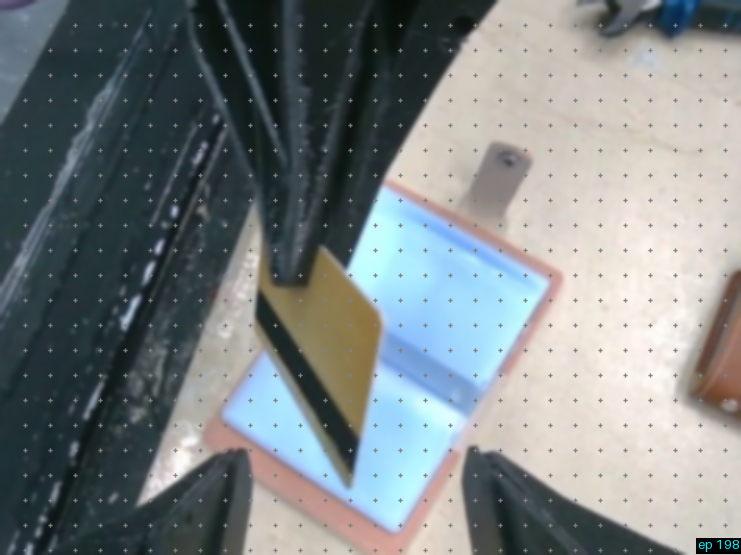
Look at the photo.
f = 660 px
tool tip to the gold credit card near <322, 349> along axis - 4 cm
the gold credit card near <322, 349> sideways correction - 1 cm to the left
